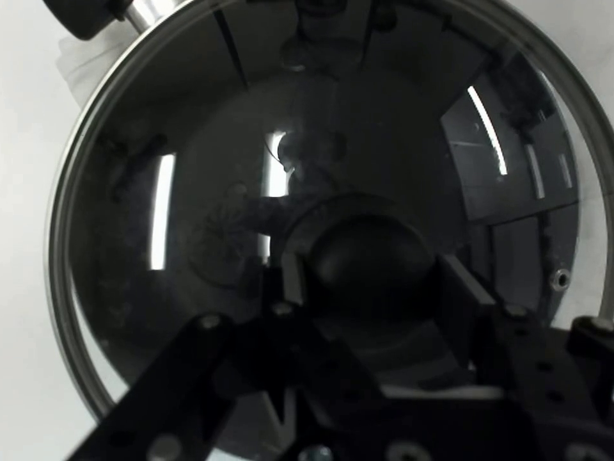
<question>Point (568, 48) — depth?</question>
<answer>about 32.6 cm</answer>
<question>Camera distance of the lid at (228, 115)?</question>
<answer>about 20.3 cm</answer>
<question>Point (9, 116) and point (115, 239): which one is nearer to the camera?</question>
<answer>point (115, 239)</answer>
<question>Would you say point (606, 204) lies more than 44 cm from where the camera is?</question>
<answer>no</answer>
<question>closer one? point (129, 380) / point (389, 214)</question>
<answer>point (389, 214)</answer>
<question>Compute the depth of point (527, 221) in camera coordinates.</question>
<answer>about 21.9 cm</answer>
